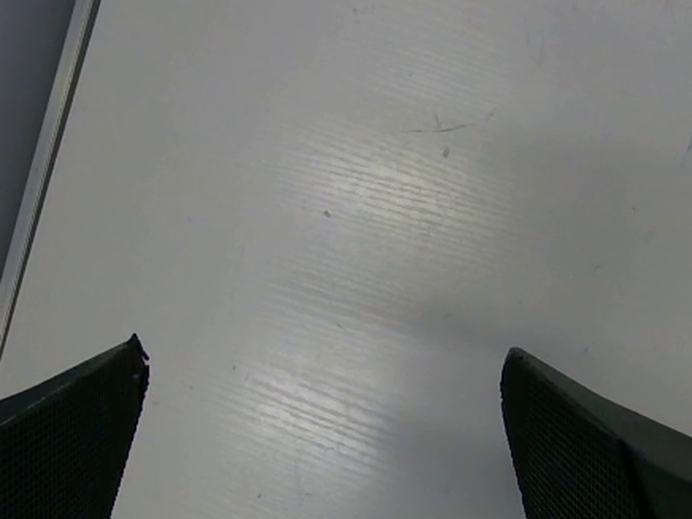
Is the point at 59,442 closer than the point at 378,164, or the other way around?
the point at 59,442

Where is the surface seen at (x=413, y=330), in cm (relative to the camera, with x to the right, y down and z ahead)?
(3.3, 3.5, 30.6)

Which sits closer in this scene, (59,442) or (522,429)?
(59,442)

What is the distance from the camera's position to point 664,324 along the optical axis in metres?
0.288

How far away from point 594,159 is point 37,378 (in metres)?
0.312

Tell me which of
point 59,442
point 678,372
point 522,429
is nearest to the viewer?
point 59,442

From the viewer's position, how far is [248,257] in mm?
320

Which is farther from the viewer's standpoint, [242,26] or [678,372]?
[242,26]

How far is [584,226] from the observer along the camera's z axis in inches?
11.60

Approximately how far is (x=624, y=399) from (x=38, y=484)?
0.872 ft

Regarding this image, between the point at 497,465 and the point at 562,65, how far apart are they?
0.195 metres

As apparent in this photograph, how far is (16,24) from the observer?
34.2 cm

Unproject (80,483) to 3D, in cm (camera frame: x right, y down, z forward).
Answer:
(-4.9, 4.2, 11.3)

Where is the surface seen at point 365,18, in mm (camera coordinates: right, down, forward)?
(10, -120, 313)

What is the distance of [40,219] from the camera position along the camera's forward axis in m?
0.339

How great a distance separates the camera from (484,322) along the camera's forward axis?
30.1 centimetres

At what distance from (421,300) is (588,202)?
3.60 inches

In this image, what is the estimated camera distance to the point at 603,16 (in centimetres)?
29.5

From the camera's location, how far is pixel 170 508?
0.324m

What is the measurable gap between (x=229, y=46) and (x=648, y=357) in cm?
25.8

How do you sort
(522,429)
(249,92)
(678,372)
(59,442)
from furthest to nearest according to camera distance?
(249,92), (678,372), (522,429), (59,442)

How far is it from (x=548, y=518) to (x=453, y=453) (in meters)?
0.197

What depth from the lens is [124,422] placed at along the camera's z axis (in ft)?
0.444
